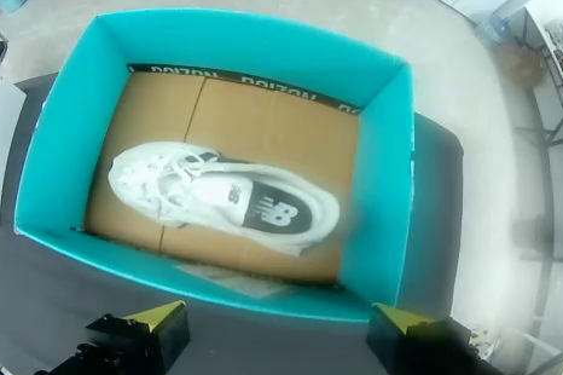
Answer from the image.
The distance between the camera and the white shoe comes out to 25.6 cm.
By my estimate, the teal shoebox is 27.4 cm from the camera.
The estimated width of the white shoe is 7.1 cm.
